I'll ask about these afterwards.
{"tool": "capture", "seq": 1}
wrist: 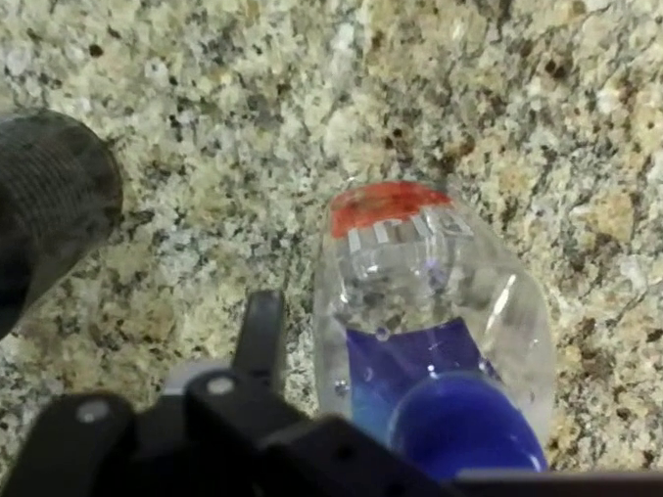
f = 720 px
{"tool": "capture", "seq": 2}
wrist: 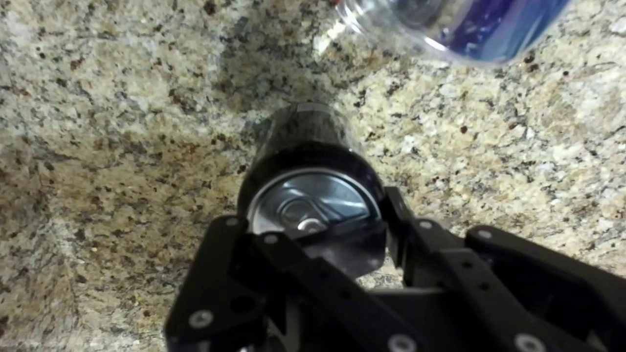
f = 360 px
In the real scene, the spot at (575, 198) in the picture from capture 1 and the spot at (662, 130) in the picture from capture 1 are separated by 1.8 inches, point to point.
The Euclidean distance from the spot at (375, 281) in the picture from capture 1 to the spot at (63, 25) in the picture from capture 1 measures 6.9 inches.
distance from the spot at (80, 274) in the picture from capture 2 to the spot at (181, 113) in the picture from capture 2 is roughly 6.3 inches
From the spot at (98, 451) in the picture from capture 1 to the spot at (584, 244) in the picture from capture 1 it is 10.2 inches.
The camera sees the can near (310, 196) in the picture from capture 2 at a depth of 6.0 inches.
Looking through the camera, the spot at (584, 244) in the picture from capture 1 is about 12.4 inches away.
